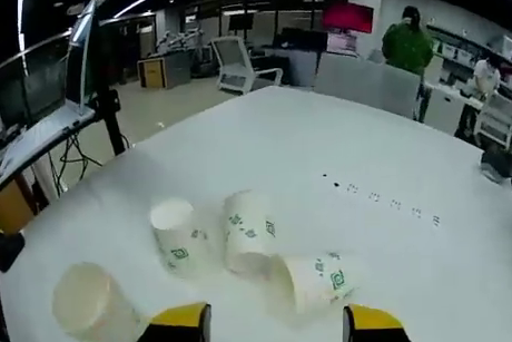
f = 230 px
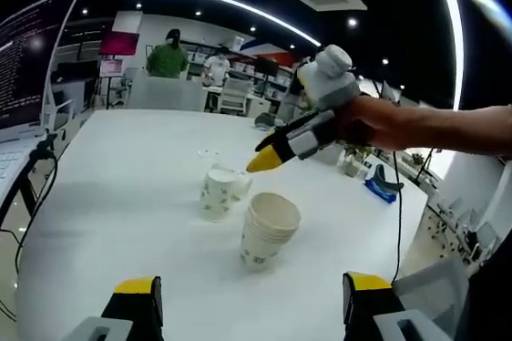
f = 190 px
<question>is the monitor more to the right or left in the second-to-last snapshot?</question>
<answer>right</answer>
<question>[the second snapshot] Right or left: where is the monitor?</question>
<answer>left</answer>
